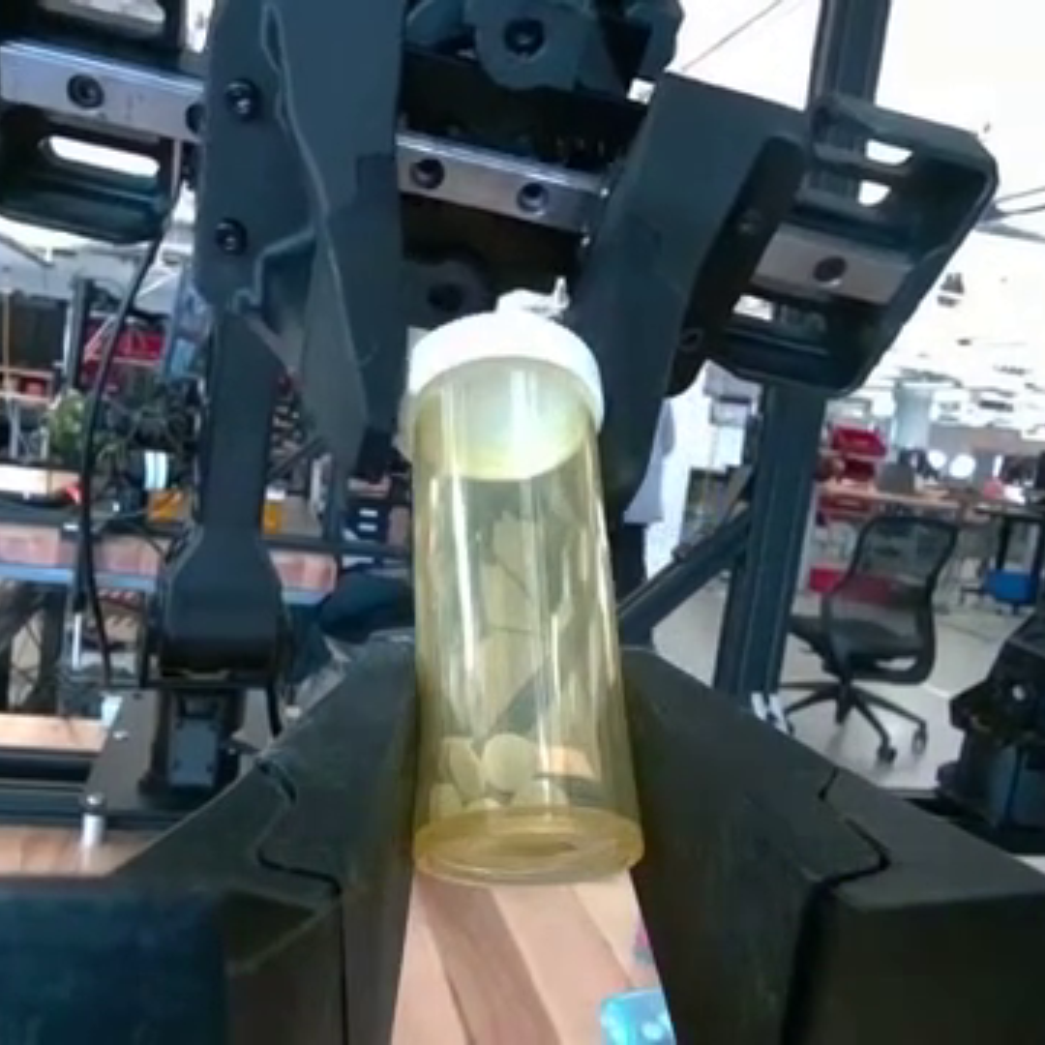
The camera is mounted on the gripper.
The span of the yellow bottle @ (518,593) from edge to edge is 2.2 cm.
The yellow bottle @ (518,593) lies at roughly 9.9 cm from the camera.
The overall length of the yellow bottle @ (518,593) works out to 6.9 cm.
